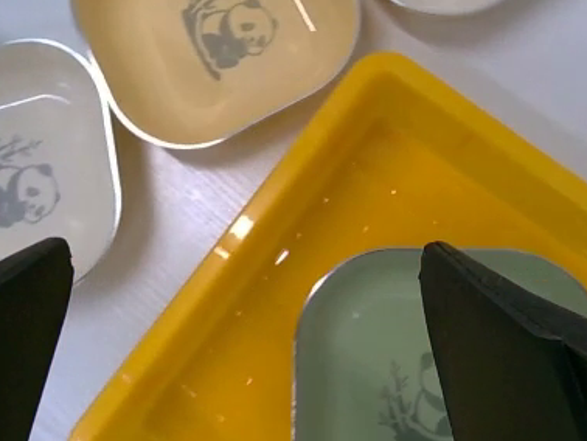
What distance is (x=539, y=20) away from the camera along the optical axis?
34.0 centimetres

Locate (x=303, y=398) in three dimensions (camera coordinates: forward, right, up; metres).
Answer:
(0.288, 0.004, -0.082)

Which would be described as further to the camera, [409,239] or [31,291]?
[409,239]

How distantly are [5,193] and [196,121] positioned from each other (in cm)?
12.2

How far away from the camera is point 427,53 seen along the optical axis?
343 millimetres

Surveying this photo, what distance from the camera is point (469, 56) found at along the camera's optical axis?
1.120 feet

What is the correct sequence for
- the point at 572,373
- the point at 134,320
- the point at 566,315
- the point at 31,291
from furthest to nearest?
the point at 134,320 → the point at 31,291 → the point at 566,315 → the point at 572,373

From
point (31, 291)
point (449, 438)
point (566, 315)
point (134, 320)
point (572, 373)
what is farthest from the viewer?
point (134, 320)

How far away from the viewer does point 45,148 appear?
0.353 metres

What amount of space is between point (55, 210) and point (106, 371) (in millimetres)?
97

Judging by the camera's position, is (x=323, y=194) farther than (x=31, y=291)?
Yes

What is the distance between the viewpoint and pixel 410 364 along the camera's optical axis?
313 millimetres

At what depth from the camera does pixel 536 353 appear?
88mm

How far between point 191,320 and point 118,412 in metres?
0.052

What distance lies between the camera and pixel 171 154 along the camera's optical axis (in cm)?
34.8

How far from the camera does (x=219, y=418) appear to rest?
33.2 centimetres

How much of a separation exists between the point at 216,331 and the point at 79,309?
8.1 cm

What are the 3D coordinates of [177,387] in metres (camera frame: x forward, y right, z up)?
(0.334, -0.063, -0.090)

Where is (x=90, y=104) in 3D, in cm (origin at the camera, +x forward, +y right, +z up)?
(35.4, -12.1, 6.9)

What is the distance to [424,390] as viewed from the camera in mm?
316

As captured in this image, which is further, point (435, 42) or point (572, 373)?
point (435, 42)

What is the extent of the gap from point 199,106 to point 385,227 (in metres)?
0.126

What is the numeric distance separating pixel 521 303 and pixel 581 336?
1.4 cm
